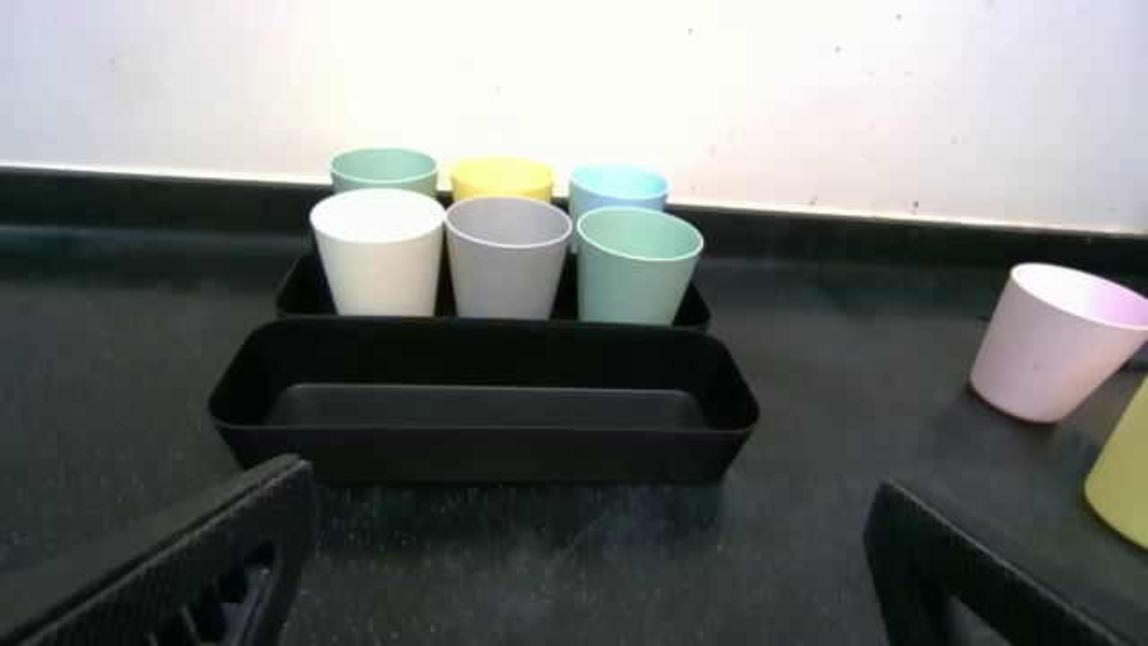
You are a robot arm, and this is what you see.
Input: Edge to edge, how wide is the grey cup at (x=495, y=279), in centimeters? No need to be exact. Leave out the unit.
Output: 7
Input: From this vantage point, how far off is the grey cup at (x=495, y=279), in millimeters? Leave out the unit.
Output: 326
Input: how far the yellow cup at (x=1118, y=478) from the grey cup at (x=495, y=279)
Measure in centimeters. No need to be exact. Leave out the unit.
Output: 34
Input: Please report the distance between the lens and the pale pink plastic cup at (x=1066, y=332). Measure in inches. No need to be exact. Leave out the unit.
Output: 13
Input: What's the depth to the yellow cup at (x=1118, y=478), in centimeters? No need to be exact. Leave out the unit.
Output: 30
